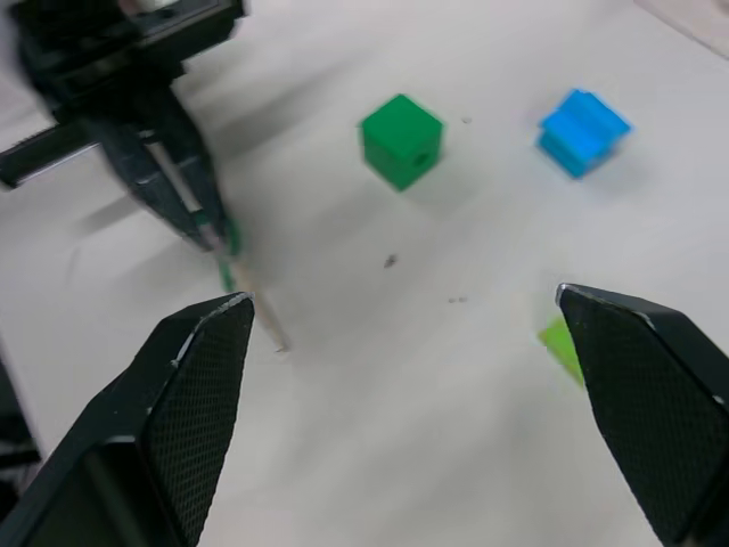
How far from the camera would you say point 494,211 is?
0.217 metres

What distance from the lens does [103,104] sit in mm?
161

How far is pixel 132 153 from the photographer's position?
157 millimetres

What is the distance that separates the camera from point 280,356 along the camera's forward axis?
0.186m

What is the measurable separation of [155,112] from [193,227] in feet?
0.160

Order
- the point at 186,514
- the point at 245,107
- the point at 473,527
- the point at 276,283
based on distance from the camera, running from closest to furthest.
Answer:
the point at 186,514
the point at 473,527
the point at 276,283
the point at 245,107

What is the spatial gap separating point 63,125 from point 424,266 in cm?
16.0

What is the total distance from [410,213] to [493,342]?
0.241 ft

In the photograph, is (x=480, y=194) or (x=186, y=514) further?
(x=480, y=194)

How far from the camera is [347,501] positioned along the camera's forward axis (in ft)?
0.528

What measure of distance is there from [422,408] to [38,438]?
155 mm

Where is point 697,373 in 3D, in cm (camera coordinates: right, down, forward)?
(4.7, 1.5, 6.2)

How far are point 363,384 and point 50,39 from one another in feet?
0.537

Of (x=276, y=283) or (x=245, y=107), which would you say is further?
(x=245, y=107)

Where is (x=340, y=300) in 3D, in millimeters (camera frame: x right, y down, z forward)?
(-10, 14, 199)

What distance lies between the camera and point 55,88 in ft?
0.501

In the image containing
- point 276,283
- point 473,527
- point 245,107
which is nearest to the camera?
point 473,527

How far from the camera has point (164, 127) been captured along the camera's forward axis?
0.162 m

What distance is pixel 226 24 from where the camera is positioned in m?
0.182

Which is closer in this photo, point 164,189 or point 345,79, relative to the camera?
point 164,189

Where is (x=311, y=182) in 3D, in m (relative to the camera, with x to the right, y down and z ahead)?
(-0.026, -0.044, 0.230)

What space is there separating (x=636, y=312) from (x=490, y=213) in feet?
0.483

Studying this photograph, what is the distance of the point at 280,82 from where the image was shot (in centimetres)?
26.2
